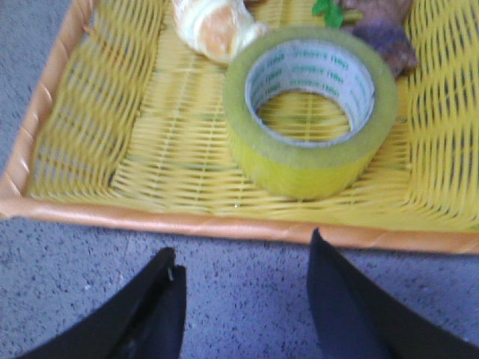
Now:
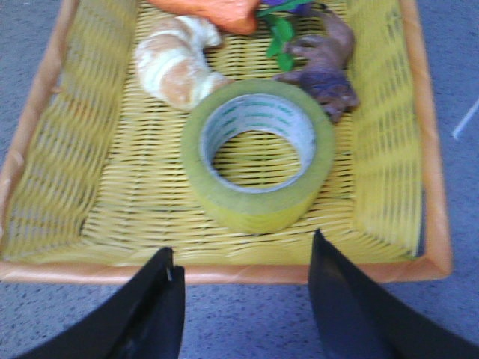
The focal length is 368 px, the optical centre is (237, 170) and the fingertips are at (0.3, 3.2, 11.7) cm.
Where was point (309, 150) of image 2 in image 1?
[366, 107]
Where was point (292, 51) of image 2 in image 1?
[344, 4]
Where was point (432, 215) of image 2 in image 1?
out of view
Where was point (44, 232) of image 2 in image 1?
[72, 177]
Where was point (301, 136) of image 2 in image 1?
[355, 93]
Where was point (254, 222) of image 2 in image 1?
[300, 184]
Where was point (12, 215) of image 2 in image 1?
[39, 153]
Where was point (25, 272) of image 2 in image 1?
[51, 210]
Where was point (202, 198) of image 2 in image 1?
[246, 149]
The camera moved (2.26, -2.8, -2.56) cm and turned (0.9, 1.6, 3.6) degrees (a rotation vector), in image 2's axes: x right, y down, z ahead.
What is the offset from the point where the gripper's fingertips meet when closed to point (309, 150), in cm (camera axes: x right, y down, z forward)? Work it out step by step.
Same point in image 1: (366, 107)
Lens distortion: small
Corrected for the turn = (366, 107) rotated by (-0.9, -1.6, -3.6) degrees = (350, 106)
Disparity in y = 106 - 150 = -44 px
Pixels from centre = 106 - 170 = -64 px
Depth = (focal length * move down - pixels from centre * move ahead) / disparity = (368 * (-2.8) - (-64) * (-2.56)) / (-44) = (-1030.4 - 163.84) / (-44) = -1194.24 / (-44) = 27.1 cm
Right of the camera = (x - centre x) * depth / focal length = (309 - 237) * 27.1 / 368 = 5.3 cm
Down from the camera = (y - centre y) * depth / focal length = (150 - 170) * 27.1 / 368 = -1.5 cm
Offset = (right, down, depth) - fingertips = (5.3, -1.5, 27.1) - (0.3, 3.2, 11.7) = (5.0, -4.7, 15.4) cm
Between the fingers? no
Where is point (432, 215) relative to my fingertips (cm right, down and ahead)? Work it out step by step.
Same point in image 1: out of view, so can't triangulate
Depth: about 23.0 cm
Right of the camera = (x - centre x) * depth / focal length = (432 - 237) * 23.0 / 368 = 12.2 cm
Down from the camera = (y - centre y) * depth / focal length = (215 - 170) * 23.0 / 368 = 2.8 cm
Offset = (right, down, depth) - fingertips = (12.2, 2.8, 23.0) - (0.3, 3.2, 11.7) = (11.9, -0.4, 11.3) cm
Between the fingers? no
